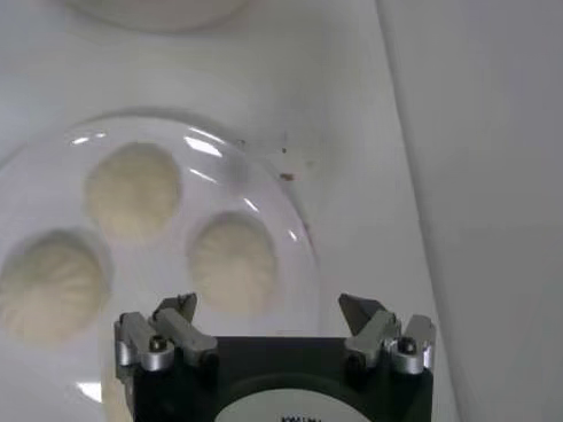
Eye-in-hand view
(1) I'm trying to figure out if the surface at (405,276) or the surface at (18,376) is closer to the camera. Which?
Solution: The surface at (18,376)
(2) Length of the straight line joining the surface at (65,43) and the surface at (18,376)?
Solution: 30.9 centimeters
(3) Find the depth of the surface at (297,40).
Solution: 43.2 centimeters
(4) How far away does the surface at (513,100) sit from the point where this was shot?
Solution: 33.5 centimeters
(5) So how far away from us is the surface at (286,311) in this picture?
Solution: 36.3 centimeters
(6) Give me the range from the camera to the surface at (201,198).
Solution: 35.8 centimeters
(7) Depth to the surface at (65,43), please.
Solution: 35.5 centimeters
